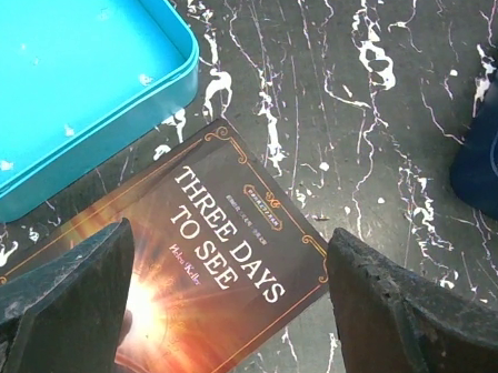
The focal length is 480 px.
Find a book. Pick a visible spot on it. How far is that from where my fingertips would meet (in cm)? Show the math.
Where the fingertips would meet: at (225, 236), depth ≈ 14.9 cm
Book: at (230, 273), depth ≈ 32.3 cm
Forward = object depth − fingertip depth = 32.3 − 14.9 = 17.4 cm
Right of the fingertips ≈ 0.0 cm
Down from the fingertips ≈ 4.6 cm
Distance = √(forward² + right² + down²) = √(17.4² + 0.0² + 4.6²) = 18.0 cm
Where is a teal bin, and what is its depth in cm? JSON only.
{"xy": [15, 36], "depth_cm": 36.3}
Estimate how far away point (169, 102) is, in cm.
33.9
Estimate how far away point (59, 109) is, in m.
0.352
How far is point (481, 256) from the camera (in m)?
0.352
